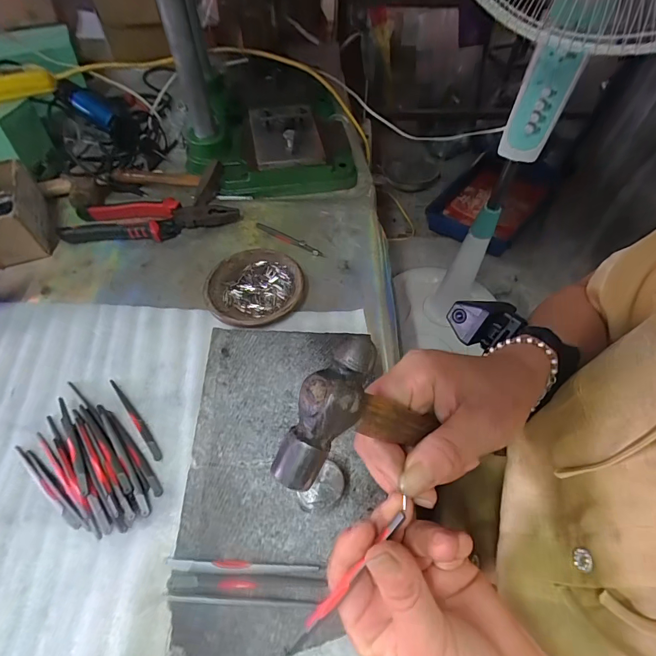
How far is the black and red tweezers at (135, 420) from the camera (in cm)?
36.9
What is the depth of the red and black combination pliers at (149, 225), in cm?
50.7
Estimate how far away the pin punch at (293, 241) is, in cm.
50.6
